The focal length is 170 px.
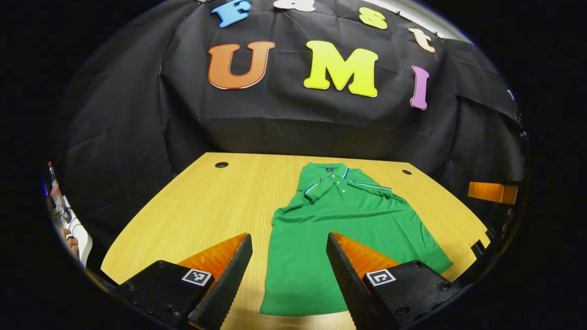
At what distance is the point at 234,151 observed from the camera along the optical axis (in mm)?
708

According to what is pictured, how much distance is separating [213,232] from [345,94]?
698mm

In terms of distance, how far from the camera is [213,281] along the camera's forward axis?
0.059 metres

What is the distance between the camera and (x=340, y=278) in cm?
8.6

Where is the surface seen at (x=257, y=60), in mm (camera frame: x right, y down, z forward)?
(-150, -510, 550)

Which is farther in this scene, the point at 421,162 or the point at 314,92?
the point at 421,162

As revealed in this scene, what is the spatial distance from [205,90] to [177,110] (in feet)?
0.577

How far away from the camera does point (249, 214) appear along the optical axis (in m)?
0.327

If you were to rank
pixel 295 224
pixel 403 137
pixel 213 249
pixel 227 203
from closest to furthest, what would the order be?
pixel 213 249, pixel 295 224, pixel 227 203, pixel 403 137

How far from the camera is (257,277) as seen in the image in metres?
0.185

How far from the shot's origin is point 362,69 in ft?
1.819

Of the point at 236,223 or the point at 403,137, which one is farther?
the point at 403,137

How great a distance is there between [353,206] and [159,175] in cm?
81.7

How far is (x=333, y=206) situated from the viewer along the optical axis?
1.184 feet

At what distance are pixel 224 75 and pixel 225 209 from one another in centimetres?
61.4

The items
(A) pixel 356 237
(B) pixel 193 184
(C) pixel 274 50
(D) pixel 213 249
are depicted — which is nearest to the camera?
(D) pixel 213 249

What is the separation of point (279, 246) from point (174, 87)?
816 mm

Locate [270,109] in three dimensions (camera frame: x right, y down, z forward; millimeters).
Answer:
(-92, -261, 632)

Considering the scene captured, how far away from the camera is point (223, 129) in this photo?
2.145ft

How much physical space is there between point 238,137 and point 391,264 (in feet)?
2.326

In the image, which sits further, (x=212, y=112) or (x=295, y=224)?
(x=212, y=112)

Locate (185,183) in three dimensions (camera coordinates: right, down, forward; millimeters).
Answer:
(-326, 61, 413)

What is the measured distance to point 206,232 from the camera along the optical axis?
259 millimetres
